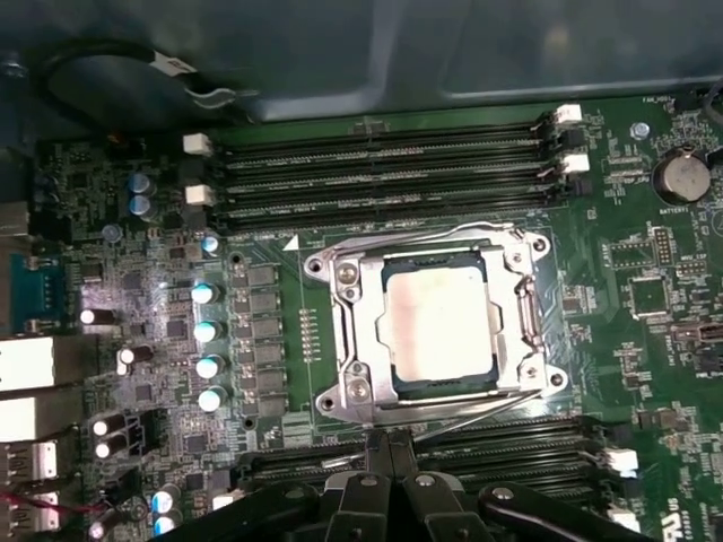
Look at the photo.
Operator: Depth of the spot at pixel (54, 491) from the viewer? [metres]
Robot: 0.160 metres, roughly.
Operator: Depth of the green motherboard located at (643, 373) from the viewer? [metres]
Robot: 0.187 metres, roughly.
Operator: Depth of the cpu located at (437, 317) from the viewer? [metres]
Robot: 0.178 metres, roughly.
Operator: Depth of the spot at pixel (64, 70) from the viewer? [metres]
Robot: 0.138 metres, roughly.
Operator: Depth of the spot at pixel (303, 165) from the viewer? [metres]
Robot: 0.186 metres, roughly.
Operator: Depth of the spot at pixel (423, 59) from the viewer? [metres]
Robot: 0.160 metres, roughly.
